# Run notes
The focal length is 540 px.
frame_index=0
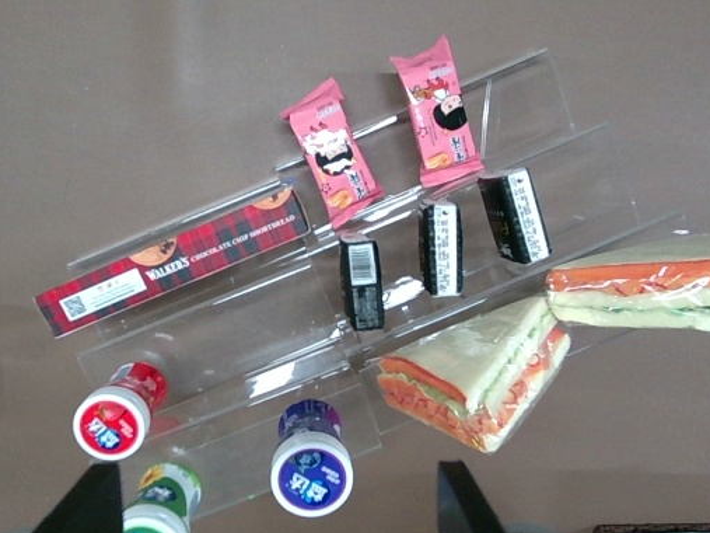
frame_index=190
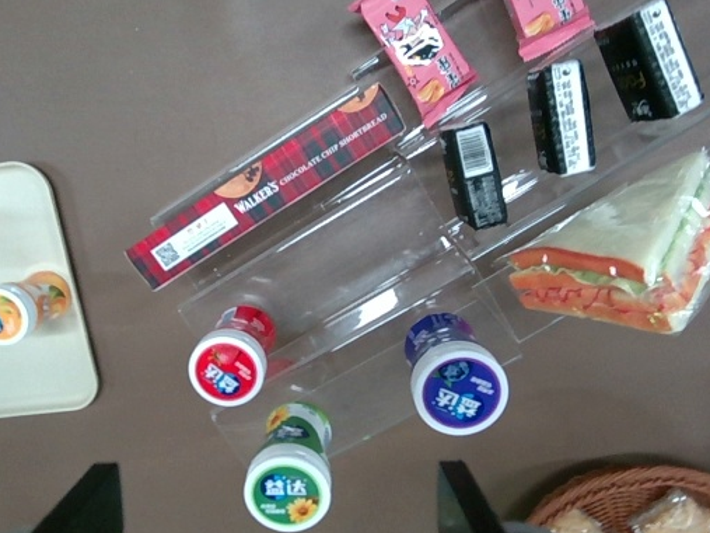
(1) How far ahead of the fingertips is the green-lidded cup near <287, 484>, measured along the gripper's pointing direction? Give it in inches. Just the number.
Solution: 6.7
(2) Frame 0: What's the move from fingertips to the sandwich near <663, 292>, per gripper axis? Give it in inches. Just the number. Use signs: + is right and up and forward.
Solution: (9.6, 0.7, 8.6)
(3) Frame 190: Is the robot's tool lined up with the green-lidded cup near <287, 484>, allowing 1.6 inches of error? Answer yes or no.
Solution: no
